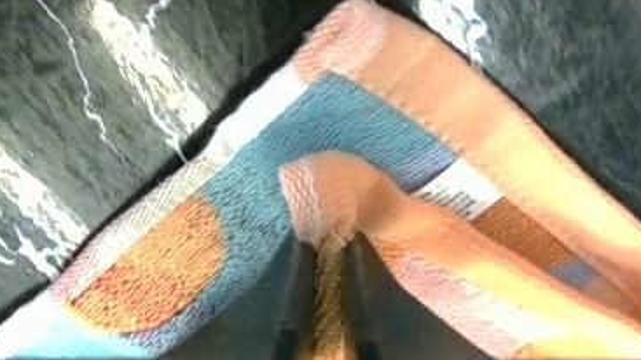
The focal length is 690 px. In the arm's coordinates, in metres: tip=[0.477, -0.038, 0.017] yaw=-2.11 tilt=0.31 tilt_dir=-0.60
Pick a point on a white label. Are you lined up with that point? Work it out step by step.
White label: pixel (460, 189)
Going straight down, the gripper lands at: (325, 246)
Gap right in the picture ≈ 0.029 m
Gap up in the picture ≈ 0.014 m
Picture right, in the arm's axes = (cos(yaw), sin(yaw)) = (cos(-2.11), sin(-2.11)) = (-0.513, -0.858)
Picture up, in the arm's axes = (-sin(yaw), cos(yaw)) = (0.858, -0.513)
Move = gap right × picture right + gap up × picture up = 0.029 × (-0.513, -0.858) + 0.014 × (0.858, -0.513) = (-0.003, -0.032) m
Goal = tip + move = (0.477, -0.038) + (-0.003, -0.032) = (0.474, -0.070) m
Distance to move = √((-0.003)² + (-0.032)²) = 0.032 m
Lined up (within 0.02 m)? 0.032 ≥ 0.02, so no
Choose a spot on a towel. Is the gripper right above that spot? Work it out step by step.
Towel: pixel (379, 137)
Going straight down, the gripper lands at: (325, 246)
Gap right in the picture ≈ 0.012 m
Gap up in the picture ≈ 0.027 m
Picture right, in the arm's axes = (cos(yaw), sin(yaw)) = (cos(-2.11), sin(-2.11)) = (-0.513, -0.858)
Picture up, in the arm's axes = (-sin(yaw), cos(yaw)) = (0.858, -0.513)
Move = gap right × picture right + gap up × picture up = 0.012 × (-0.513, -0.858) + 0.027 × (0.858, -0.513) = (0.017, -0.024) m
Goal = tip + move = (0.477, -0.038) + (0.017, -0.024) = (0.494, -0.062) m
Distance to move = √(0.017² + (-0.024)²) = 0.029 m
Lined up (within 0.02 m)? 0.029 ≥ 0.02, so no
